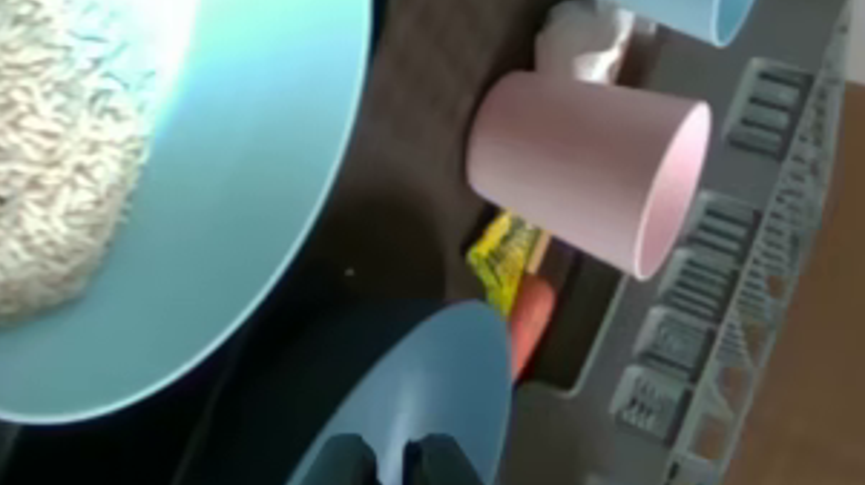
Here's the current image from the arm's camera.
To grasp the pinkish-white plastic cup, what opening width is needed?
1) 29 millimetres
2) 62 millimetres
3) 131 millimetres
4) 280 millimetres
2

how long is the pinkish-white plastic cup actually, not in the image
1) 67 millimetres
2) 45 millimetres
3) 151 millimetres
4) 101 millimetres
4

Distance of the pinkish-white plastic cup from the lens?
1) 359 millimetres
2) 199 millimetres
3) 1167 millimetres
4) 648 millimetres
1

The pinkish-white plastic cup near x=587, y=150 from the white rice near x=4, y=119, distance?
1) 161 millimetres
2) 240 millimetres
2

